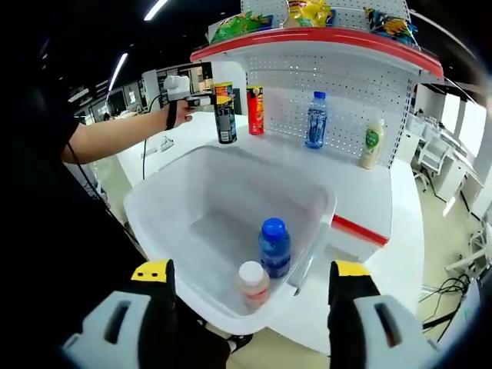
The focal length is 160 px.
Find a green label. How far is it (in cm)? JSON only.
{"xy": [372, 144], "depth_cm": 39.3}
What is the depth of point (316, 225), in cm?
24.1
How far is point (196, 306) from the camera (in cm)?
14.7
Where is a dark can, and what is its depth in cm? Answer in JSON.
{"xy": [226, 124], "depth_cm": 49.6}
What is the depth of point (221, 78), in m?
2.884
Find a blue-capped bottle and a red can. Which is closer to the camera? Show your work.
Blue-capped bottle: at (274, 248), depth ≈ 26.9 cm
Red can: at (255, 110), depth ≈ 60.3 cm
Comparison: 26.9 < 60.3
Closer: blue-capped bottle
